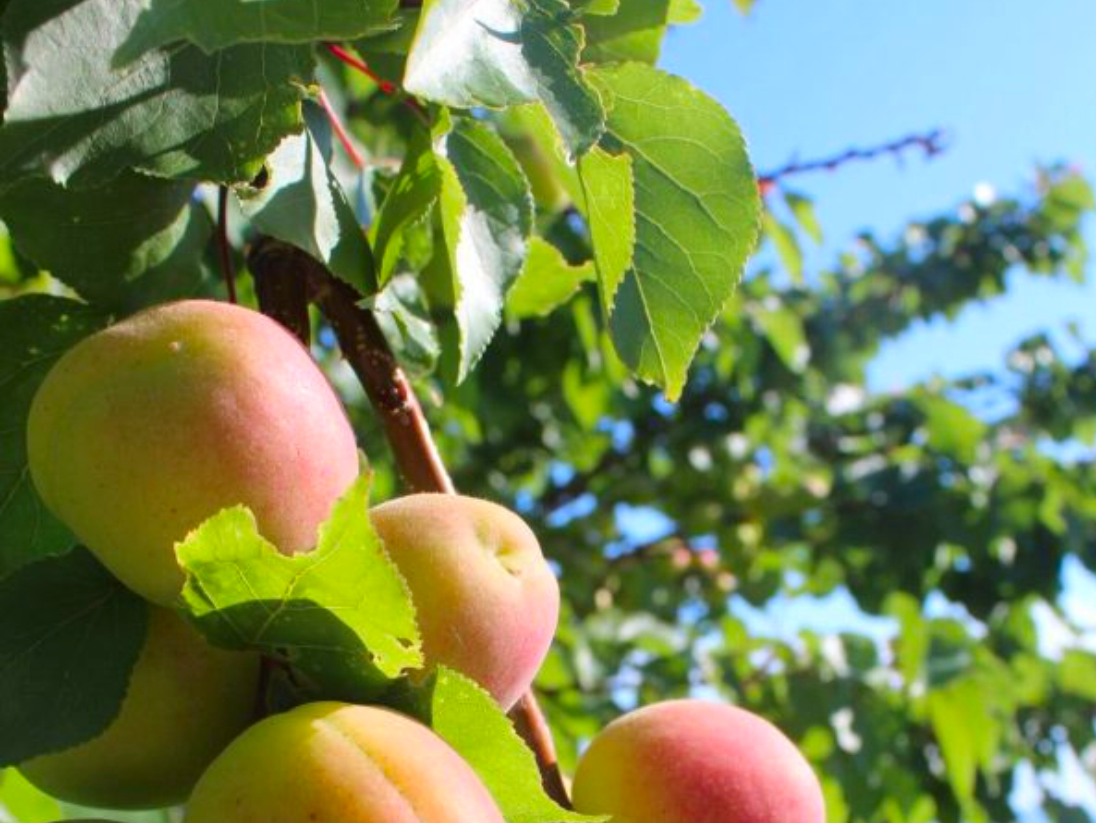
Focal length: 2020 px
**Question:** Relative to the spot at column 361, row 587, how far back does the green leaf at column 666, row 219 sit? Give it in cm.
**Answer:** 8.4 cm.

**Question:** closest to cam between the spot at column 618, row 191 and the spot at column 424, row 801?
**Answer:** The spot at column 424, row 801.

**Question:** The ripe apricot at column 699, row 816 further away than the spot at column 37, row 594? Write 1 for yes and 0 for no.
**Answer:** 1

